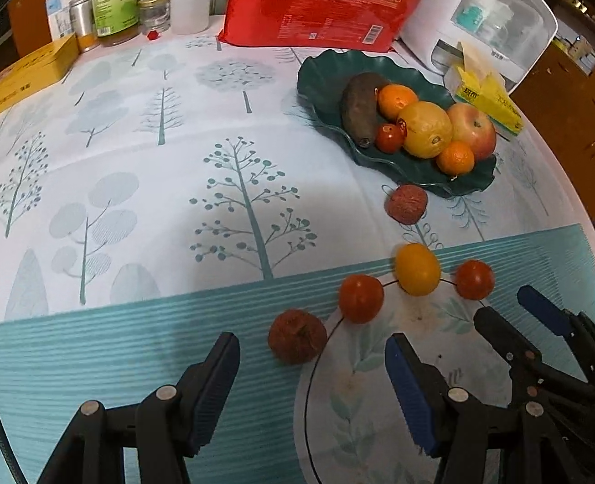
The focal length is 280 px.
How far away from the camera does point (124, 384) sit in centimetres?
12.7

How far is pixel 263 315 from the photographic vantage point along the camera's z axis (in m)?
0.164

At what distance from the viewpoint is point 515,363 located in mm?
113

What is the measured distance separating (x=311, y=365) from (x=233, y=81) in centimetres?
28.4

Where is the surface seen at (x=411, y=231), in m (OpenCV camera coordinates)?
(0.093, -0.009, 0.216)

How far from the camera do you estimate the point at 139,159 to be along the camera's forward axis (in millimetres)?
199

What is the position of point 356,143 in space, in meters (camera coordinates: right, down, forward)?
(0.049, -0.084, 0.223)

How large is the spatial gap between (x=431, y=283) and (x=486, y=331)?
51mm

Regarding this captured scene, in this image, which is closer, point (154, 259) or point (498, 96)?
point (154, 259)

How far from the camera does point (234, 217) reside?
0.625 ft

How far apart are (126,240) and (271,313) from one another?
0.365ft

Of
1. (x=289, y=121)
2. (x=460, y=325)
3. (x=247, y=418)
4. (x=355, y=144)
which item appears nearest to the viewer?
(x=247, y=418)

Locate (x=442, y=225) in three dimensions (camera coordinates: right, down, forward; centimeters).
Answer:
(13.0, -1.7, 22.7)

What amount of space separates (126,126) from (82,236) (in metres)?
0.118

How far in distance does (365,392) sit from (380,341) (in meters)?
0.035

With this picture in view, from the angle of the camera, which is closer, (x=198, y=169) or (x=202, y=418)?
(x=202, y=418)

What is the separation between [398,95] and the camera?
24.4 centimetres

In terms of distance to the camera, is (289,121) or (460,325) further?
(289,121)

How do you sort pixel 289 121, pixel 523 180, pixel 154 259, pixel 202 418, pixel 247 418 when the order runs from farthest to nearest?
pixel 523 180 → pixel 289 121 → pixel 154 259 → pixel 247 418 → pixel 202 418

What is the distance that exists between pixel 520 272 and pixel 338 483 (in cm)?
26.5

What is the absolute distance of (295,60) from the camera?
0.313 m

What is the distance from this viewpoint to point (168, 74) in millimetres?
261

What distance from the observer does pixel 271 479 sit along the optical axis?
4.62 inches
